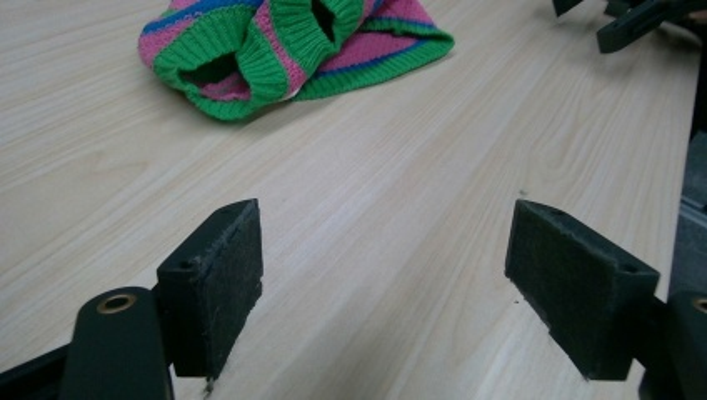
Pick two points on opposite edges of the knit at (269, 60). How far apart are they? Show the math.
True span ≈ 18.6 cm
Edge pixels: (142, 60), (432, 60)
Span in pixels = 432 - 142 = 290 px
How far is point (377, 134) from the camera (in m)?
0.213
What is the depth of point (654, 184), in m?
0.216
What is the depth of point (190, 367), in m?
0.070
